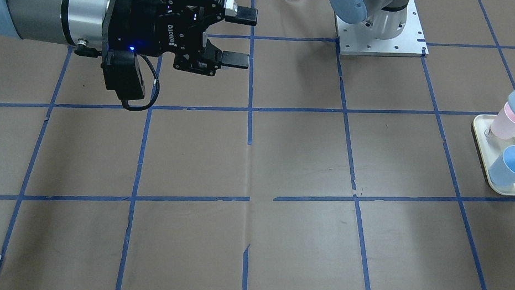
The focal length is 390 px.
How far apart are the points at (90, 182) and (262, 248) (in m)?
0.412
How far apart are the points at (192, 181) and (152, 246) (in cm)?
16.1
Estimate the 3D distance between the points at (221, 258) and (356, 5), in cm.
63.2
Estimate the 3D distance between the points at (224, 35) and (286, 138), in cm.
37.0
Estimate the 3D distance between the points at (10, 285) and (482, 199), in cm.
99.7
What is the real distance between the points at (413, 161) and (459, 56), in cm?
38.8
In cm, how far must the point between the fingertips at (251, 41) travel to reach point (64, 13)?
22.0
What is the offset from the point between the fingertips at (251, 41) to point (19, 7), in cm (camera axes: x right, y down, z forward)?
-25.7, -1.9, -7.3
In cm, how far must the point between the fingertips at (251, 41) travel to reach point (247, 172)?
42.7
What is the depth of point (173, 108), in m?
0.961
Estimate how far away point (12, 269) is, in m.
0.757
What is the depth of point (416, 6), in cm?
117.8
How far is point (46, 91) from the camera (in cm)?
96.8
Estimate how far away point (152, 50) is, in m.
0.476
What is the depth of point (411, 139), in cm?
95.0
